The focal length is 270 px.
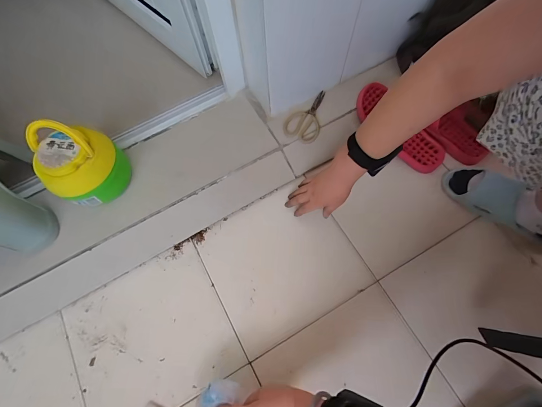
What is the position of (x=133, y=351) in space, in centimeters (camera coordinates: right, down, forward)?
(-27.2, 29.1, 53.6)

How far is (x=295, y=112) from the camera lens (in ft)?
2.21

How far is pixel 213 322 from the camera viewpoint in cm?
54.9

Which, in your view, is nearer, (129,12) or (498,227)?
(498,227)

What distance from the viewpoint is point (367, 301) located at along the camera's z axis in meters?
0.56

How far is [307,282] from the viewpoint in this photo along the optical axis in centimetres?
58.4

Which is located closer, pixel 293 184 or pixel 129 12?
pixel 293 184

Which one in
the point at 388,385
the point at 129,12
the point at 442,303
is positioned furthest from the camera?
the point at 129,12

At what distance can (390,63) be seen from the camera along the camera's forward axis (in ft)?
2.39

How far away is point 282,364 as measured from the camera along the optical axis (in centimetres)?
51.5

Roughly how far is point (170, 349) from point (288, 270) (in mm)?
280

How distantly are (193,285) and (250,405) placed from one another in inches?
10.00

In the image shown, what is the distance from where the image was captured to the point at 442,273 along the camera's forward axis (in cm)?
56.6

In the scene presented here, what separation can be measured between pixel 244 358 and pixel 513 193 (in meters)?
0.64

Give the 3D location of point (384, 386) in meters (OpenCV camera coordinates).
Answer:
(0.203, 0.327, 0.487)

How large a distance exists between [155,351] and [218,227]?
274mm

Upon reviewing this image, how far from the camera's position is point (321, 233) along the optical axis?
631 millimetres

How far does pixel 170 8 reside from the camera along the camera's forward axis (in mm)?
621

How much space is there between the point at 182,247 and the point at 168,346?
0.20m

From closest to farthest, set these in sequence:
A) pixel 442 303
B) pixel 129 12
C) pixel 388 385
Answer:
pixel 388 385, pixel 442 303, pixel 129 12

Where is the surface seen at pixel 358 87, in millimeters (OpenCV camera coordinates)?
(228, -303, 710)

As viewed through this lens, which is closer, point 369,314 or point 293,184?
point 369,314

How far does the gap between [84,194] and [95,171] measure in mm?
52
